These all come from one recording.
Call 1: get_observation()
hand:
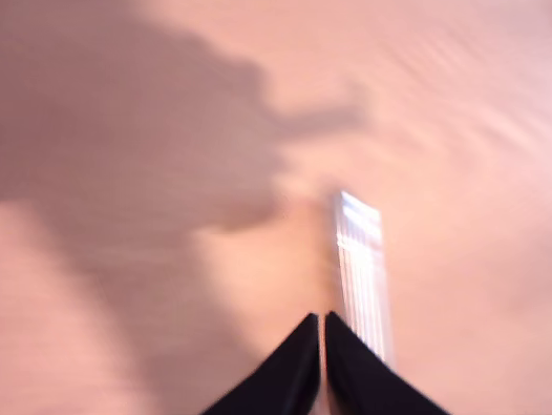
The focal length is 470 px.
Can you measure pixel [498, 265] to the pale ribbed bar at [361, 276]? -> Pixel [498, 265] and the pale ribbed bar at [361, 276] are 0.080 m apart.
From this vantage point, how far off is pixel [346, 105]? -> Seen from the camera, pixel [346, 105] lies at a depth of 0.233 m.
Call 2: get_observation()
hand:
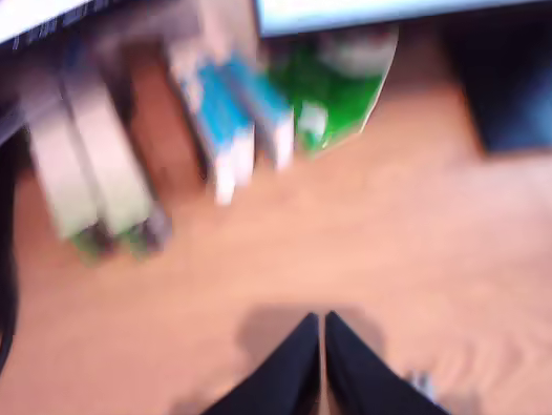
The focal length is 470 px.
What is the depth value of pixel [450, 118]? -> Along the camera's viewing axis, pixel [450, 118] is 0.436 m out.
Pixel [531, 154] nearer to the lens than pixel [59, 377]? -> no
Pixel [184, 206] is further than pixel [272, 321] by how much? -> Subtracting the depth of pixel [272, 321] from that of pixel [184, 206] gives 0.068 m.
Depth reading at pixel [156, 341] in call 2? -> Along the camera's viewing axis, pixel [156, 341] in call 2 is 0.352 m out.
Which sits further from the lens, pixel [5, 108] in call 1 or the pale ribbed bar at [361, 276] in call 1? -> Of the pale ribbed bar at [361, 276] in call 1 and pixel [5, 108] in call 1, the one sitting further away is the pale ribbed bar at [361, 276] in call 1.
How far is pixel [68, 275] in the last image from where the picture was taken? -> The camera sees pixel [68, 275] in the last image at a depth of 0.392 m.
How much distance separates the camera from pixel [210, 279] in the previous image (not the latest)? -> From where the picture was taken, pixel [210, 279] in the previous image (not the latest) is about 0.232 m away.
